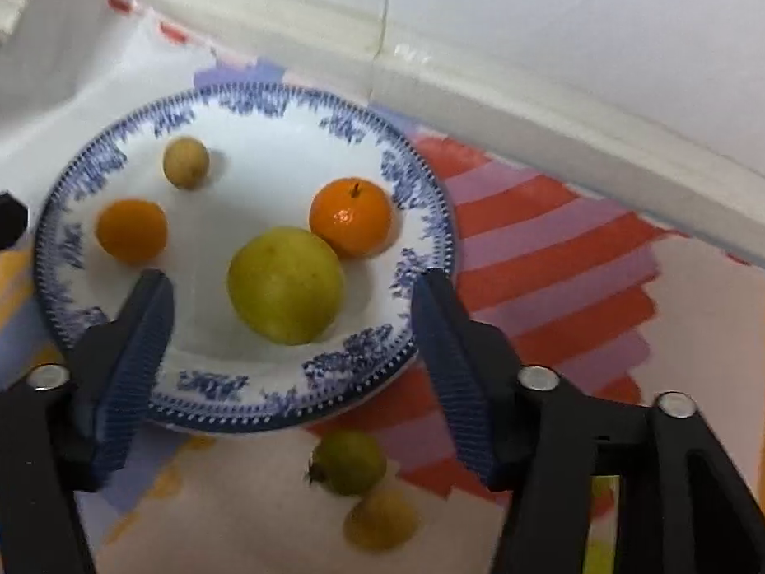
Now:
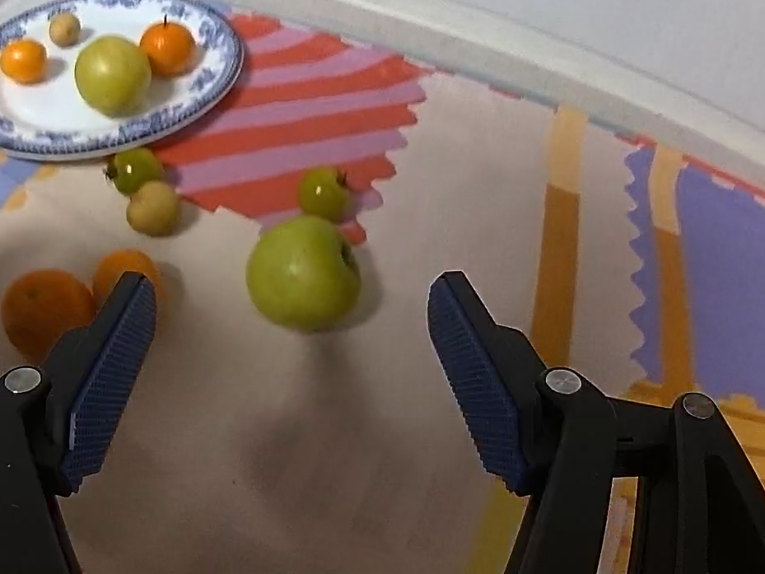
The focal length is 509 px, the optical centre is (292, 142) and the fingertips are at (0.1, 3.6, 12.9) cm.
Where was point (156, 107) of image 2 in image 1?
[350, 326]
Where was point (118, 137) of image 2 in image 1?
[310, 395]
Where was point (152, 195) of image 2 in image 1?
[380, 497]
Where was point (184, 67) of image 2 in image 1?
[380, 246]
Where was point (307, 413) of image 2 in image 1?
out of view
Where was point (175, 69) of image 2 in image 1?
[368, 252]
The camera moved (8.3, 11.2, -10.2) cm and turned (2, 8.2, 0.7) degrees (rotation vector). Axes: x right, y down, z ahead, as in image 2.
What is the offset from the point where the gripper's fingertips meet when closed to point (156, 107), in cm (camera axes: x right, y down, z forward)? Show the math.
Same point in image 1: (350, 326)
Lens distortion: small
Without the rotation = (350, 326) rotated by (-2, -8.2, -0.7) degrees = (280, 345)
Disparity in y = 345 − 107 = 238 px
Pixels from centre = 345 − 142 = 203 px
Depth = (focal length × move down − pixels from centre × move ahead) ÷ disparity = (509 × 11.2 − 203 × (-10.2)) ÷ 238 = (5700.8 − (-2070.6)) ÷ 238 = 7771.4 ÷ 238 = 32.7 cm
Right of the camera ≈ -9.0 cm
Down from the camera ≈ -2.3 cm
From the fingertips = (right, down, depth) − fingertips = (-9.0, -2.3, 32.7) − (0.1, 3.6, 12.9) = (-9.1, -5.9, 19.8) cm
If I closed now, would that point be between the fingertips? no
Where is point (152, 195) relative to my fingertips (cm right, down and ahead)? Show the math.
Same point in image 1: (380, 497)
Lens distortion: too large to triangulate
Depth ≈ 24.1 cm
Right of the camera ≈ -6.8 cm
Down from the camera ≈ 2.6 cm
From the fingertips = (right, down, depth) − fingertips = (-6.8, 2.6, 24.1) − (0.1, 3.6, 12.9) = (-6.9, -1.0, 11.2) cm
If I closed now, would that point be between the fingertips? no
